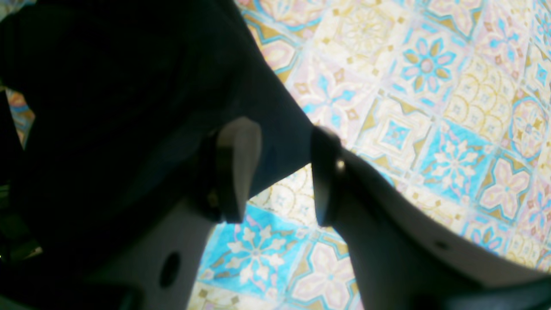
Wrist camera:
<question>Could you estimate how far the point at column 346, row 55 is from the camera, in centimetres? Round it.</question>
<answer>about 26 cm</answer>
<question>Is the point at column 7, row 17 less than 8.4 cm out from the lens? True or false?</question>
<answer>false</answer>
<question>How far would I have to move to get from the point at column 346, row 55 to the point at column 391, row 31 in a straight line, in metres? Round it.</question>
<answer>about 0.06 m</answer>
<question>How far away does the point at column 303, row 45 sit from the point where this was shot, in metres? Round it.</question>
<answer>about 0.25 m</answer>
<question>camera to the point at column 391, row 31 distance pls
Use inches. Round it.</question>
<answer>about 10 in</answer>
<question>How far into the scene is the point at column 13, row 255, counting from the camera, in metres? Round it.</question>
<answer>about 0.21 m</answer>
